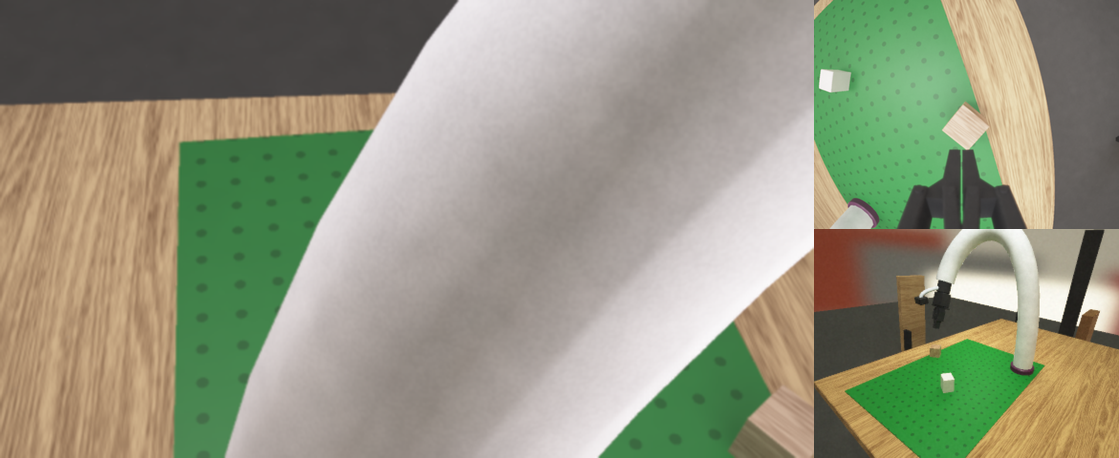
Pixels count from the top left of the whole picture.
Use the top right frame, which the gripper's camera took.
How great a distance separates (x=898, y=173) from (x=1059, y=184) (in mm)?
1397

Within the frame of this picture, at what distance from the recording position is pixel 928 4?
0.634ft

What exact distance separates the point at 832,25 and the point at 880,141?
0.27 meters

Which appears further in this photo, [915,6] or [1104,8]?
[1104,8]

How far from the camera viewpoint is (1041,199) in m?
0.25

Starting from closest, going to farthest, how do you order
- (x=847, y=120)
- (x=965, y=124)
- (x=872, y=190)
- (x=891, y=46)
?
(x=965, y=124) → (x=891, y=46) → (x=847, y=120) → (x=872, y=190)

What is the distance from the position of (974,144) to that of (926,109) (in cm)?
8.8

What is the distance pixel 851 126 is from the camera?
238 millimetres

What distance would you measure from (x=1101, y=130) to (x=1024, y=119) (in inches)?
54.29

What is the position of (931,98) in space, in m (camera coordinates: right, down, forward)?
(-0.050, -0.024, 0.220)

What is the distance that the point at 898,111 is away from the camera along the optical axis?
226 millimetres

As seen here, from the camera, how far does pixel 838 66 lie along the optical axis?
0.22m

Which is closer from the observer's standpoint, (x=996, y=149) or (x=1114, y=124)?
(x=996, y=149)

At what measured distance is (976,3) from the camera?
0.631 ft

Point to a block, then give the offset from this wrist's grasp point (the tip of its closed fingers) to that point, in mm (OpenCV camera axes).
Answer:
(966, 126), offset (4, -19, 77)

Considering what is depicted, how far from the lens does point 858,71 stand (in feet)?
0.71

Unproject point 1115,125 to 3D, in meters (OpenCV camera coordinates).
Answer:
(1.400, 0.106, 0.999)

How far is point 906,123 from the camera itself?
0.23 metres
